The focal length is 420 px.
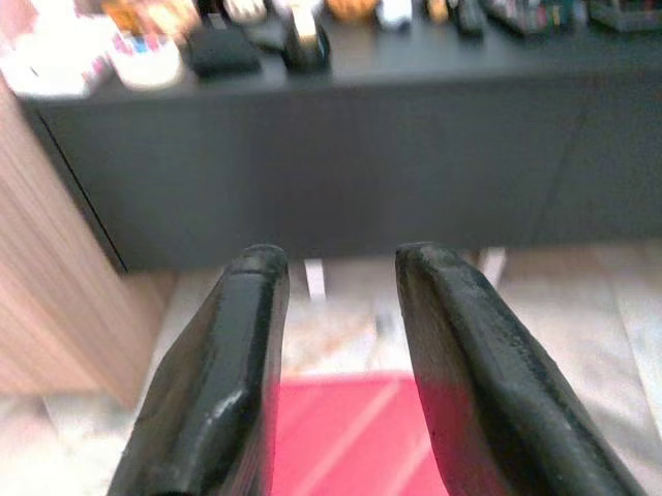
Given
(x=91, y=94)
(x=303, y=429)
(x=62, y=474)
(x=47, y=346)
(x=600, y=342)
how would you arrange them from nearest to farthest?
(x=303, y=429) < (x=91, y=94) < (x=47, y=346) < (x=62, y=474) < (x=600, y=342)

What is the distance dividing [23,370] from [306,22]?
710mm

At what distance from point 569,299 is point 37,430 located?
45.16 inches

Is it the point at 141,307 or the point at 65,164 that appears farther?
the point at 141,307

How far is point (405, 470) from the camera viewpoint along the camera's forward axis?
0.31 m

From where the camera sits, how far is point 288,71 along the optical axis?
582 mm

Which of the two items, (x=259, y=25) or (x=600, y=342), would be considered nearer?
(x=259, y=25)

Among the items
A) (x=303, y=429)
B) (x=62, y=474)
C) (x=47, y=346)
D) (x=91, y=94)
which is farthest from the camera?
(x=62, y=474)

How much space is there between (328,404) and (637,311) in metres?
0.89

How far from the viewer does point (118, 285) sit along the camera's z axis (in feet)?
2.57

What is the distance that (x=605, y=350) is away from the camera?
853 millimetres

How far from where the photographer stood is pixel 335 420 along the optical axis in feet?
1.13

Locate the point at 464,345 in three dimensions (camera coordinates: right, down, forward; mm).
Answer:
(20, 15, 61)

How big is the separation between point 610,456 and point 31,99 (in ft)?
2.25

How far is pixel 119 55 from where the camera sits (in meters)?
0.56

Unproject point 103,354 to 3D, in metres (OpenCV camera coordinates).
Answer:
(-0.387, 0.198, 0.723)

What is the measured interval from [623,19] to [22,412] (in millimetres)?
1271

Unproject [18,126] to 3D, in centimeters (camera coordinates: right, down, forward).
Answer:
(-41.6, -15.5, 56.3)

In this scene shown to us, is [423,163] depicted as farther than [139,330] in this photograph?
No

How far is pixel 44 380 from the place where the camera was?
0.72m

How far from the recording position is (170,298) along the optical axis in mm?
1003

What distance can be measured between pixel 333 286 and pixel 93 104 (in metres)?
0.65

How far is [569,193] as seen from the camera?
69.1cm
